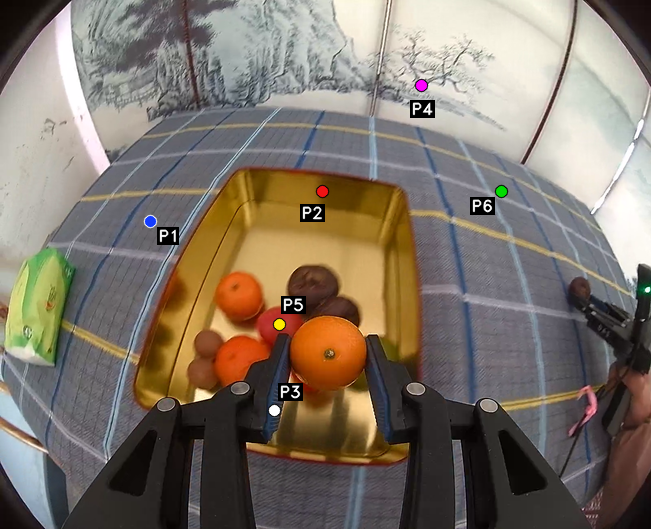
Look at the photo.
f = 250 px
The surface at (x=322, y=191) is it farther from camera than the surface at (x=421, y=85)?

no

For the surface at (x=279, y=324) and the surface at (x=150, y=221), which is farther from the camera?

the surface at (x=150, y=221)

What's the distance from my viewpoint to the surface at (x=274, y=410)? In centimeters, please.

7.3 centimetres

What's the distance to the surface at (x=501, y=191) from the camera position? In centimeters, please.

34.9 centimetres

